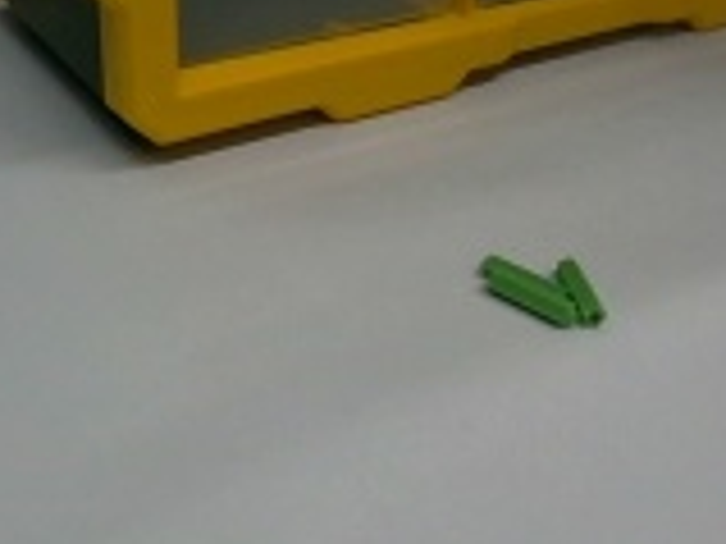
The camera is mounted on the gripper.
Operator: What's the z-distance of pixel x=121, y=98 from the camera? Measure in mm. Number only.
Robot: 296
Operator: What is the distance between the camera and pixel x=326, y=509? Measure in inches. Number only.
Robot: 8.2
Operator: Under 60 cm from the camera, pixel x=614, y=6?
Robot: yes
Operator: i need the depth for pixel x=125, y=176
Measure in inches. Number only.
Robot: 12.0
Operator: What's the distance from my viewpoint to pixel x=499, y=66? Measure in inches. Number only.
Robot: 15.7
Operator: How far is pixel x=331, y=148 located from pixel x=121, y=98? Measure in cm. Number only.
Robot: 7.1
